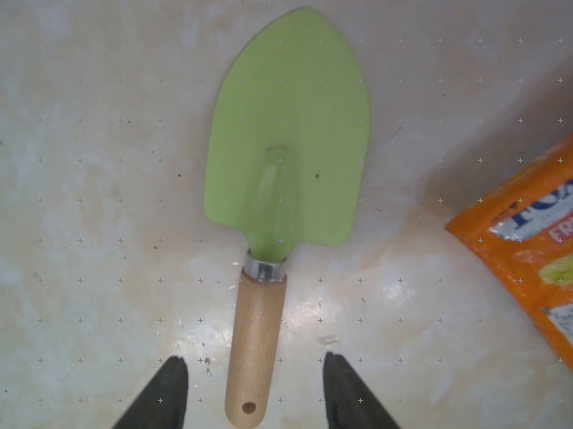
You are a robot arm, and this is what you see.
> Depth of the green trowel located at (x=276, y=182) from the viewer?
About 12.6 cm from the camera.
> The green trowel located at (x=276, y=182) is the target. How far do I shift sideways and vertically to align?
0.8 cm right and 4.0 cm up should do it.
